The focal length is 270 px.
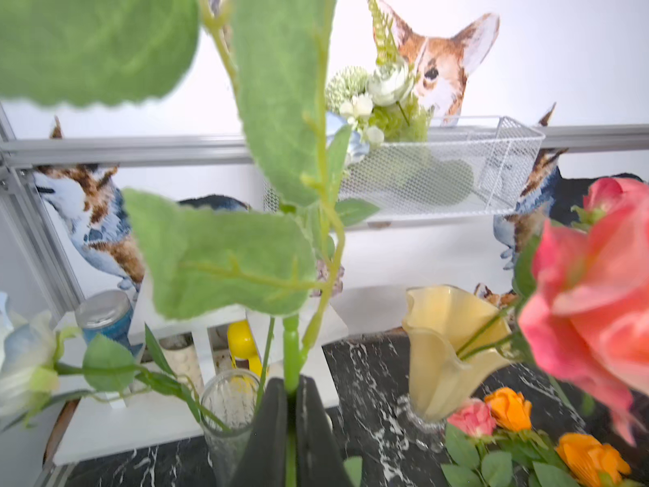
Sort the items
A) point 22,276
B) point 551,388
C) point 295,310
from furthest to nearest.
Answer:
point 551,388
point 22,276
point 295,310

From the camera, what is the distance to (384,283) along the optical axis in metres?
0.632

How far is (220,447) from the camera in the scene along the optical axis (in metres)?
0.289

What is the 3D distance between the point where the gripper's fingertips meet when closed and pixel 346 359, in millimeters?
544

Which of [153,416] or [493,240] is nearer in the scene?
[153,416]

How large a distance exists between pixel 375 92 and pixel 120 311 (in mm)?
413

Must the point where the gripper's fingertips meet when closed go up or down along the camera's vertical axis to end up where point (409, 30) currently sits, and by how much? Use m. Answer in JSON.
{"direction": "up", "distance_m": 0.352}

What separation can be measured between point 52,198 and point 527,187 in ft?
2.884

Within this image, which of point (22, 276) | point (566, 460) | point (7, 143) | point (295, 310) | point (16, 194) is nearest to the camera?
point (295, 310)

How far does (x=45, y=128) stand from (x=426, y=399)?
2.268 ft

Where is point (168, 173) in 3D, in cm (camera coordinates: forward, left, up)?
(42.9, 26.5, 11.0)

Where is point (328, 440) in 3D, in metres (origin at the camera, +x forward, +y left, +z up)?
(0.070, -0.001, -0.046)

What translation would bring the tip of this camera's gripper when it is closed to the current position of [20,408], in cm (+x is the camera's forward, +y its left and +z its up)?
(5.2, 17.6, -4.7)

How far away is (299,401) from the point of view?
0.268 ft

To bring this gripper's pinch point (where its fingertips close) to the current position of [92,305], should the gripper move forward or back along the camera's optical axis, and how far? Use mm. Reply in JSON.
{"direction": "forward", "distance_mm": 247}

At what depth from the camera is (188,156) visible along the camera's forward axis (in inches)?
15.58

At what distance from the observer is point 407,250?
60.4 cm

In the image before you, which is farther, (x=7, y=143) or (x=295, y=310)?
(x=7, y=143)

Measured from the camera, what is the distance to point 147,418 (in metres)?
0.446

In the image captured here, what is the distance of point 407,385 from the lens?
1.850 feet

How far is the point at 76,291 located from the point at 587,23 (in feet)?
3.225

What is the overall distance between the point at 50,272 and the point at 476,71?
2.606 feet

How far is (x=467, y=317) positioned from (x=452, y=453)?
0.206 m

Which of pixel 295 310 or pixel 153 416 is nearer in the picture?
pixel 295 310

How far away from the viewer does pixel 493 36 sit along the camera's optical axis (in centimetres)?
45.4

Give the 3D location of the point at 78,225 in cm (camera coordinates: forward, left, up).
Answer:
(43.2, 43.4, 3.0)

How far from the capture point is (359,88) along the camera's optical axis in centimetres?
32.2
